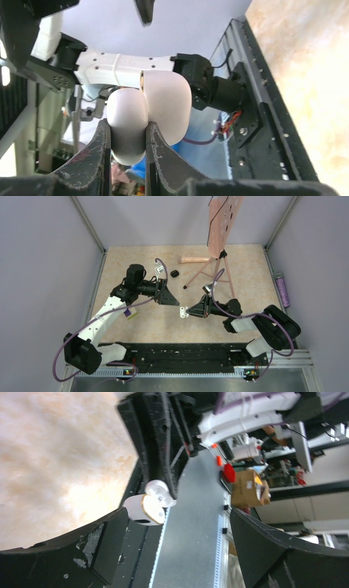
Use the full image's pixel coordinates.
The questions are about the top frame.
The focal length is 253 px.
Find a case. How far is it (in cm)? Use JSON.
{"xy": [142, 110], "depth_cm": 12.9}
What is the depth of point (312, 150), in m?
0.290
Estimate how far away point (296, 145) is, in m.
0.322
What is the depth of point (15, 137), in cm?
403.3
